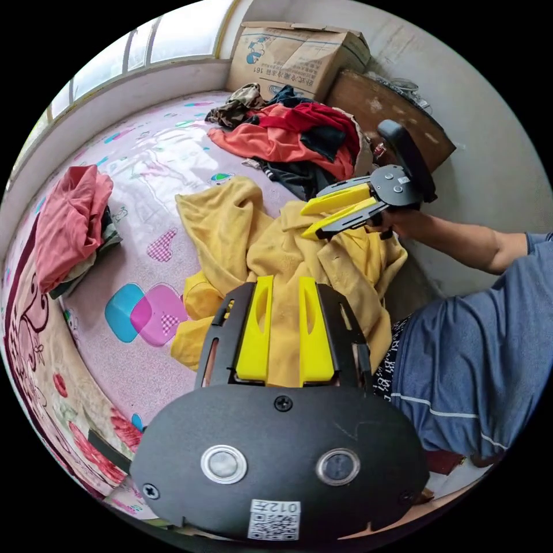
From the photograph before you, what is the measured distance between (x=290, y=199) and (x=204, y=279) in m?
0.37

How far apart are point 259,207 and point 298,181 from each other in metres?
0.20

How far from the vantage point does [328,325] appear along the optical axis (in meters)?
0.08

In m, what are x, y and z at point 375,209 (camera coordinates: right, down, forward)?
(0.108, -0.079, 0.155)

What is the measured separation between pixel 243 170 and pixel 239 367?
0.60m

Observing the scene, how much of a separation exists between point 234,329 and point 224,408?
0.04 meters

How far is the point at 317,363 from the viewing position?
0.218 ft

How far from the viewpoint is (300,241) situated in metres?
0.23

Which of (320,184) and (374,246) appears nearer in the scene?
(374,246)

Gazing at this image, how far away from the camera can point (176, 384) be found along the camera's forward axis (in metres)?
0.25

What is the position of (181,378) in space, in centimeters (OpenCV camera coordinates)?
(-19.6, 19.6, 25.4)

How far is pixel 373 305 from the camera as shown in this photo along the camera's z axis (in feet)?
0.75

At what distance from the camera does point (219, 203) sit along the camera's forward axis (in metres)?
0.39

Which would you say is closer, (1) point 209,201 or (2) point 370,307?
(2) point 370,307

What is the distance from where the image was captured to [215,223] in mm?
363

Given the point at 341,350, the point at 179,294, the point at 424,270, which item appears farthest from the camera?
the point at 424,270

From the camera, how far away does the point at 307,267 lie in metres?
0.22

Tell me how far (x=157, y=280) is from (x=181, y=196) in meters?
0.24

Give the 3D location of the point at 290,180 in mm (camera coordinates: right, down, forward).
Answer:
(34, -332, 483)

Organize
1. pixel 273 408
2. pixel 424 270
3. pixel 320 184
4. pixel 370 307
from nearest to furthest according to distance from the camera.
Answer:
pixel 273 408, pixel 370 307, pixel 320 184, pixel 424 270

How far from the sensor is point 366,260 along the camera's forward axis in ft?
0.96

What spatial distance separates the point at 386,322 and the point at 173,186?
65.6 cm
